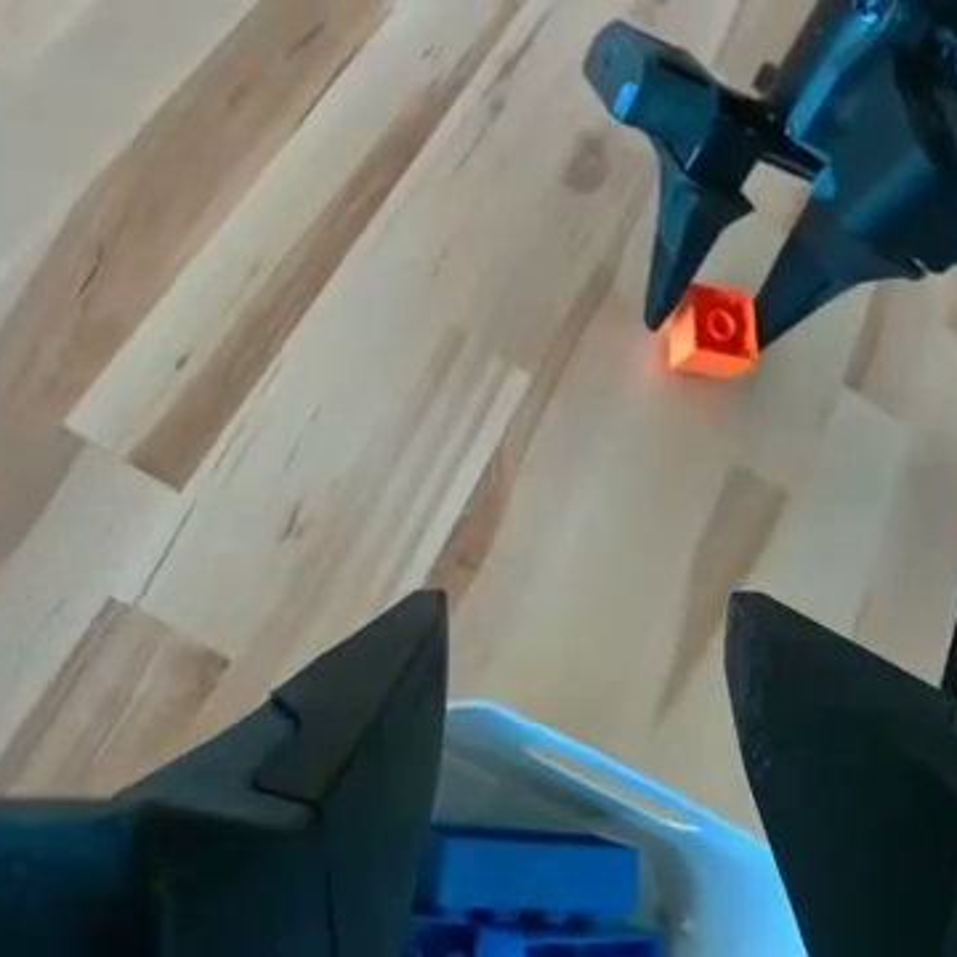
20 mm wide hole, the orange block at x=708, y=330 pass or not no
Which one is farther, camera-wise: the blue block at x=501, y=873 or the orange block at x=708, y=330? orange block
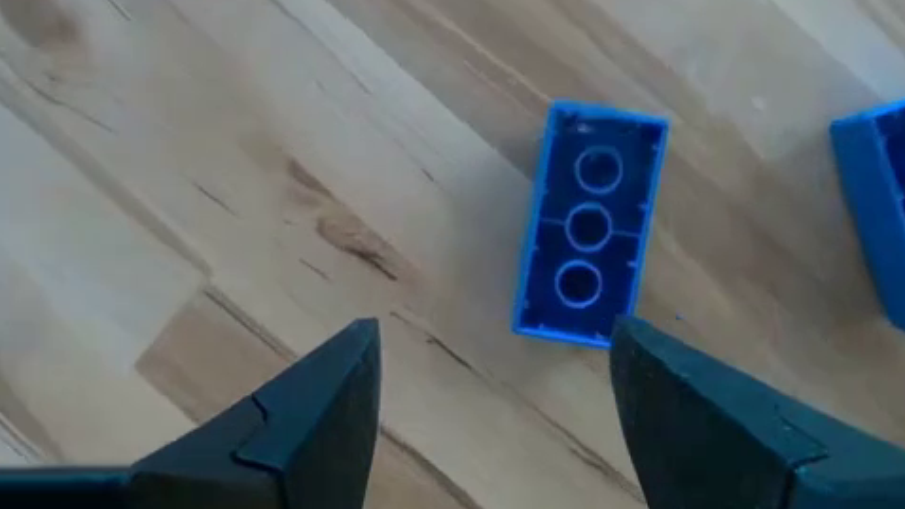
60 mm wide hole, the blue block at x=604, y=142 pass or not yes
